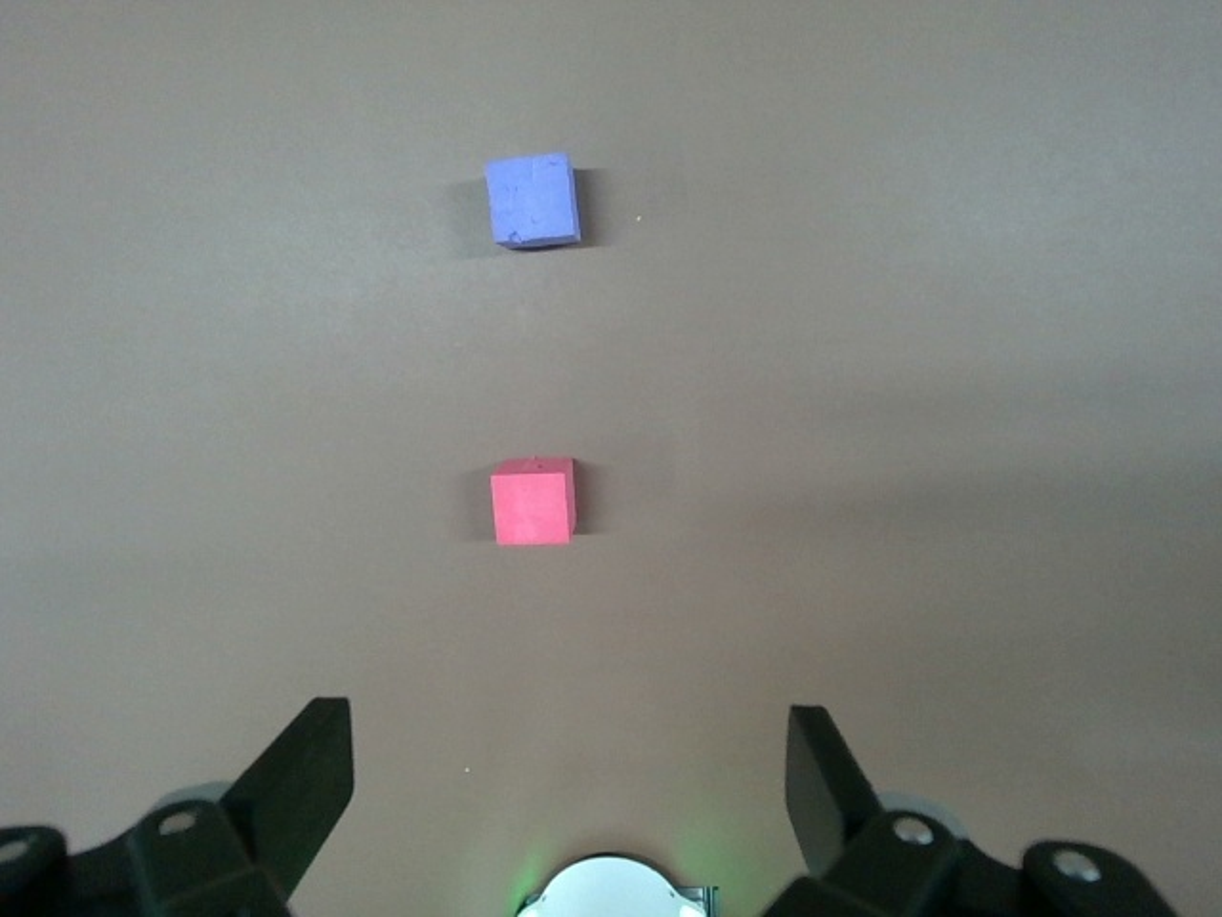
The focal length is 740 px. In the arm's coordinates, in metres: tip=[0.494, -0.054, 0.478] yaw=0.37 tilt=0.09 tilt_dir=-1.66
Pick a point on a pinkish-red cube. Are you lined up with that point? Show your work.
Pinkish-red cube: at (533, 505)
Where the gripper would land: (626, 446)
Offset right in the picture ≈ -0.074 m
Offset up in the picture ≈ -0.039 m
Picture right, in the arm's axes = (cos(yaw), sin(yaw)) = (cos(0.37), sin(0.37)) = (0.932, 0.362)
Picture up, in the arm's axes = (-sin(yaw), cos(yaw)) = (-0.362, 0.932)
Move = offset right × picture right + offset up × picture up = -0.074 × (0.932, 0.362) + (-0.039) × (-0.362, 0.932) = (-0.055, -0.063) m
New position = tip + move = (0.494, -0.054) + (-0.055, -0.063) = (0.439, -0.117) m
Length of the move = √((-0.055)² + (-0.063)²) = 0.084 m
Lined up (within 0.02 m)? 0.084 ≥ 0.02, so no
